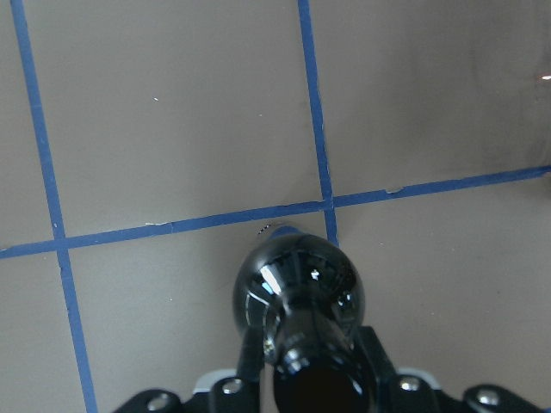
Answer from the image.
> Give me the range from the camera to pixel (x=215, y=286). Give it in cm.
36.5 centimetres
> Quick sanity check: pixel (x=252, y=199) more than 66 centimetres out from the camera?
no
> Pixel (x=83, y=134): more than 86 centimetres from the lens or not?
no
